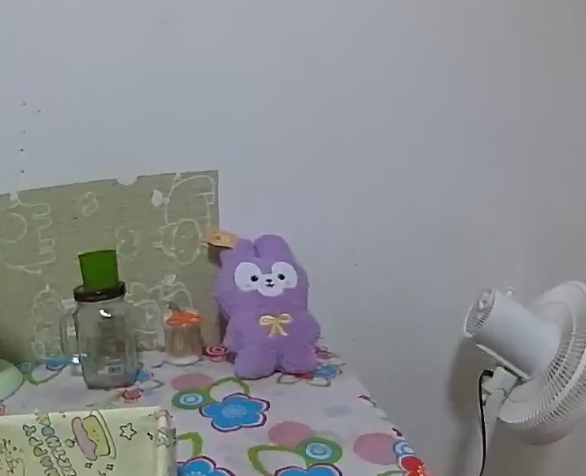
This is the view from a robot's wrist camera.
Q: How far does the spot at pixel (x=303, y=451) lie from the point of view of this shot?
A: Depth: 0.468 m.
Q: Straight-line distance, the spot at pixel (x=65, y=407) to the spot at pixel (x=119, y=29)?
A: They're about 0.569 m apart.
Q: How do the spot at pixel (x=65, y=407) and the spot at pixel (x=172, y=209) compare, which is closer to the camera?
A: The spot at pixel (x=65, y=407) is closer.
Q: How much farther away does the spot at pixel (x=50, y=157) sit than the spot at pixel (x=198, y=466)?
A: It's 0.245 m farther away.
